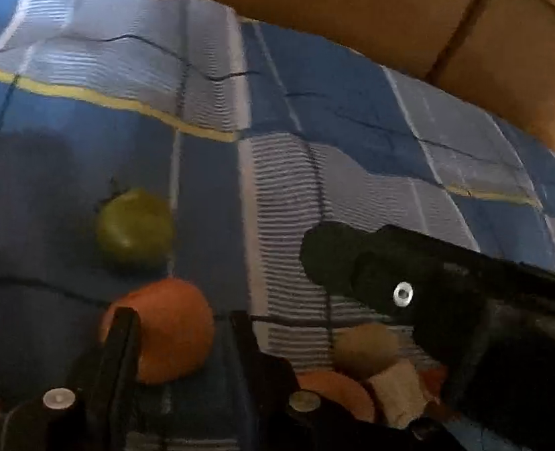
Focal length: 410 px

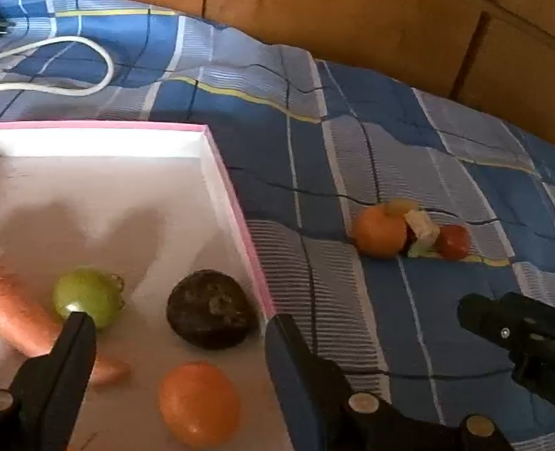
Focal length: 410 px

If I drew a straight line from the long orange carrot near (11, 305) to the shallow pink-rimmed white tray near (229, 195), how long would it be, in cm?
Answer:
The Euclidean distance from the long orange carrot near (11, 305) to the shallow pink-rimmed white tray near (229, 195) measures 14.4 cm.
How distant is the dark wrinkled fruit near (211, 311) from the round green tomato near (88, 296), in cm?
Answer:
The estimated distance from the dark wrinkled fruit near (211, 311) to the round green tomato near (88, 296) is 5.9 cm.
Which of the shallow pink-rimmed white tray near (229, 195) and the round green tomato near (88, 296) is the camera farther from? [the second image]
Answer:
As for the shallow pink-rimmed white tray near (229, 195) and the round green tomato near (88, 296), the farther away is the shallow pink-rimmed white tray.
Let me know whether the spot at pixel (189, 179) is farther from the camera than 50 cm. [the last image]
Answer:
Nope.
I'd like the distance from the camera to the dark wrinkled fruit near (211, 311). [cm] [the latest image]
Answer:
The estimated depth of the dark wrinkled fruit near (211, 311) from the camera is 19.5 cm.
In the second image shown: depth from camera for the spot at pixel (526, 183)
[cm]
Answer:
Along the camera's viewing axis, the spot at pixel (526, 183) is 44.9 cm out.
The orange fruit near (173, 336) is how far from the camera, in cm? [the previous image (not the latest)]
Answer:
The depth of the orange fruit near (173, 336) is 13.4 cm.
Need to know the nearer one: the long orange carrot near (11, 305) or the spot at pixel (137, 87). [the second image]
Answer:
In the depth comparison of the long orange carrot near (11, 305) and the spot at pixel (137, 87), the closer one is the long orange carrot near (11, 305).
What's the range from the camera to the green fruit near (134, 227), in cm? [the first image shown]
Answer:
The distance between the lens and the green fruit near (134, 227) is 15.0 cm.
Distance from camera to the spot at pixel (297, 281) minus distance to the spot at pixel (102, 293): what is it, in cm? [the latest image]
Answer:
The extra depth of the spot at pixel (297, 281) over the spot at pixel (102, 293) is 7.2 cm.
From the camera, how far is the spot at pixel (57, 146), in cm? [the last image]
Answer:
The depth of the spot at pixel (57, 146) is 26.4 cm.
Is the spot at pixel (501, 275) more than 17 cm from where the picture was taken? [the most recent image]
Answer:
Yep.
